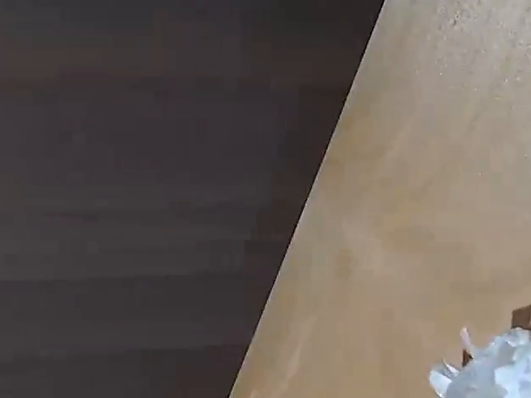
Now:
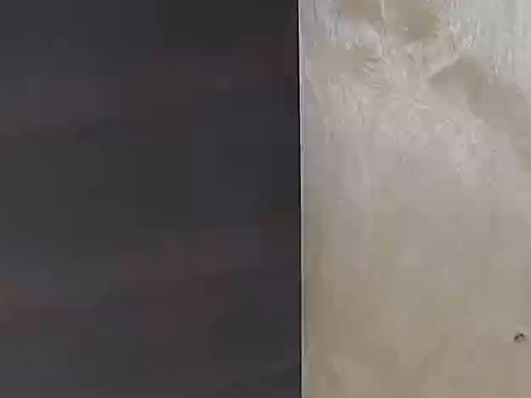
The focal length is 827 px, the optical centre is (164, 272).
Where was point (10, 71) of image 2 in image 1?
out of view
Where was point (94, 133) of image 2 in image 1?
out of view
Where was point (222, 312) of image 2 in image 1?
[171, 126]
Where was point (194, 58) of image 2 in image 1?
out of view
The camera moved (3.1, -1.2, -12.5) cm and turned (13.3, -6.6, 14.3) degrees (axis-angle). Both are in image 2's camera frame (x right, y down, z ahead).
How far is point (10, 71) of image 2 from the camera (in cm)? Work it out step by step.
Same point in image 1: out of view, so can't triangulate
Depth ≈ 90.1 cm
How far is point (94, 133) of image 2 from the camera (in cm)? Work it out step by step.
Same point in image 1: out of view, so can't triangulate
Depth ≈ 97.1 cm
